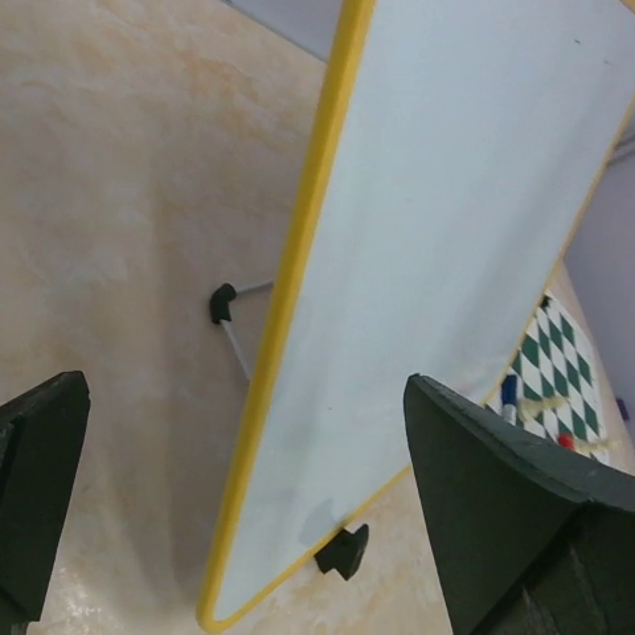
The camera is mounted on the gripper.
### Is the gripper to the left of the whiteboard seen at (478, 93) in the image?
yes

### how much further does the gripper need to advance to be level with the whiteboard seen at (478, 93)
approx. 10.0 cm

